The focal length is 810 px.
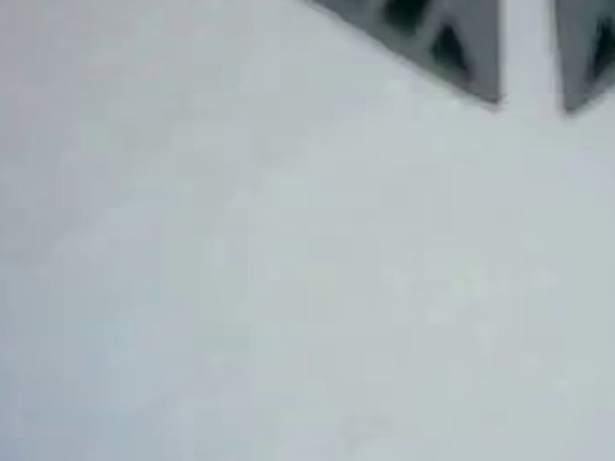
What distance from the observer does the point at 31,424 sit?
0.157 meters

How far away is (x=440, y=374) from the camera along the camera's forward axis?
18.0 centimetres

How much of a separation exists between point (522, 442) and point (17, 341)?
10.9 centimetres

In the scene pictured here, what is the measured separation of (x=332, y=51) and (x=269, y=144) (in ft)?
0.107

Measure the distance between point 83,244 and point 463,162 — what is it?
3.67 inches

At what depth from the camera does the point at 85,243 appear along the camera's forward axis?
6.86 inches

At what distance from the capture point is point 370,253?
188 mm

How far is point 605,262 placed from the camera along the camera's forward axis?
200mm

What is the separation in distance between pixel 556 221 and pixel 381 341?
0.056 metres

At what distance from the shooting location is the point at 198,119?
192 millimetres

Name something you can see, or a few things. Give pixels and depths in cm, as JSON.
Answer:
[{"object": "white paper", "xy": [244, 409], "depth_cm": 16.7}]

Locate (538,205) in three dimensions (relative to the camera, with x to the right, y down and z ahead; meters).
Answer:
(0.056, -0.006, 0.202)

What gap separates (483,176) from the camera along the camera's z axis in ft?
0.664

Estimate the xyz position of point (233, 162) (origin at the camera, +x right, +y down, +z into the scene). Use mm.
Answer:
(-17, -16, 190)

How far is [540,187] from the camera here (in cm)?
20.4
